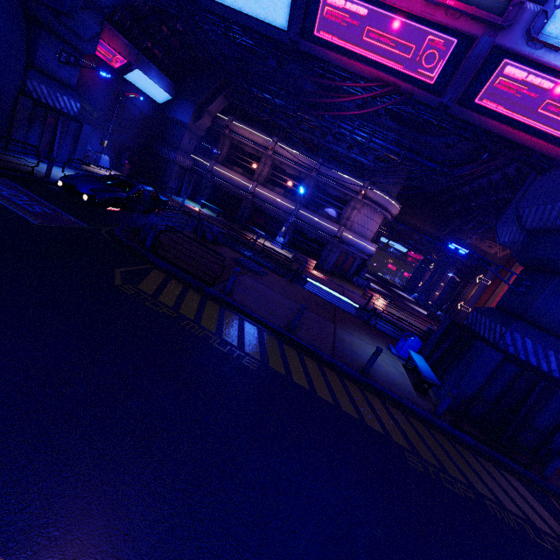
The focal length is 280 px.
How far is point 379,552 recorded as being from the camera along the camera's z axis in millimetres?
4219

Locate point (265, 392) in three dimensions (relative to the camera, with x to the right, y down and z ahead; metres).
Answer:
(-0.33, 2.59, 6.45)

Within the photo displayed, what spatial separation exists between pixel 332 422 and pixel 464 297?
36.4 meters

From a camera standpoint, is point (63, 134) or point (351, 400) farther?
point (63, 134)

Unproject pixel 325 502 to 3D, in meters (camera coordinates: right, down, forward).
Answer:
(0.73, 3.63, 4.56)

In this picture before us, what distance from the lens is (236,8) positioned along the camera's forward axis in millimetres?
8805

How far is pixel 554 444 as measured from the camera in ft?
31.2

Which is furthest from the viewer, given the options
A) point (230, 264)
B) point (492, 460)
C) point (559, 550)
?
point (230, 264)

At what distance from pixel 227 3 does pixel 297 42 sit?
2613 mm

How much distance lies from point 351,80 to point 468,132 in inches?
198

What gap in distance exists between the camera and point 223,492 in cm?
395

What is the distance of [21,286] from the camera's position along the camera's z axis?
5844 mm

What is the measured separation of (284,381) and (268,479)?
112 inches

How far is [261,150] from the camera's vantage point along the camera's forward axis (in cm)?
2811

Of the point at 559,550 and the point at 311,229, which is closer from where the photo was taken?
the point at 559,550

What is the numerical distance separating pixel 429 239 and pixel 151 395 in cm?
3964

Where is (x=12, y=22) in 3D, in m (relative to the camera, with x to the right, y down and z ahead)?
(-11.49, -11.08, 12.04)

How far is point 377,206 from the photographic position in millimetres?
26812

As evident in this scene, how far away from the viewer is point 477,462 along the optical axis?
8086mm

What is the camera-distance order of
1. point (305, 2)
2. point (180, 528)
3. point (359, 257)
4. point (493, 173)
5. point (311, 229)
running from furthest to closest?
point (359, 257)
point (311, 229)
point (493, 173)
point (305, 2)
point (180, 528)

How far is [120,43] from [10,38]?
28.2 feet

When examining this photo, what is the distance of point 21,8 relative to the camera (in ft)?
40.7

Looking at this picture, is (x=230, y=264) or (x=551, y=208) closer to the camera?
(x=551, y=208)
